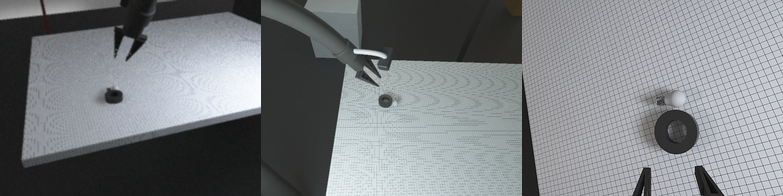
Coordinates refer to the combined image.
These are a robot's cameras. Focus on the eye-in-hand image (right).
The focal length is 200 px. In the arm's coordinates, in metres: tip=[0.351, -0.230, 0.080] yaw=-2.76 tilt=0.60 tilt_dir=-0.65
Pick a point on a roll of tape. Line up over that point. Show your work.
Roll of tape: at (664, 135)
Where the gripper would land, going straight down: (701, 147)
Error right in the image ~ -0.046 m
Error up in the image ~ 0.017 m
Image right, in the arm's axes = (cos(yaw), sin(yaw)) = (cos(-2.76), sin(-2.76)) = (-0.928, -0.372)
Image up, in the arm's axes = (-sin(yaw), cos(yaw)) = (0.372, -0.928)
Move = error right * image right + error up * image up = -0.046 * (-0.928, -0.372) + 0.017 * (0.372, -0.928) = (0.049, 0.001) m
Target = tip + move = (0.351, -0.230) + (0.049, 0.001) = (0.400, -0.229) m
Length of the move = sqrt(0.049**2 + 0.001**2) = 0.049 m
Lined up before the move (within 0.02 m)? 0.049 >= 0.02, so no
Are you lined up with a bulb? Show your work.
Bulb: at (672, 99)
Where the gripper would land, going straight down: (701, 147)
Error right in the image ~ -0.031 m
Error up in the image ~ 0.067 m
Image right, in the arm's axes = (cos(yaw), sin(yaw)) = (cos(-2.76), sin(-2.76)) = (-0.928, -0.372)
Image up, in the arm's axes = (-sin(yaw), cos(yaw)) = (0.372, -0.928)
Move = error right * image right + error up * image up = -0.031 * (-0.928, -0.372) + 0.067 * (0.372, -0.928) = (0.054, -0.051) m
Target = tip + move = (0.351, -0.230) + (0.054, -0.051) = (0.405, -0.281) m
Length of the move = sqrt(0.054**2 + (-0.051)**2) = 0.074 m
Lined up (within 0.02 m)? 0.074 >= 0.02, so no
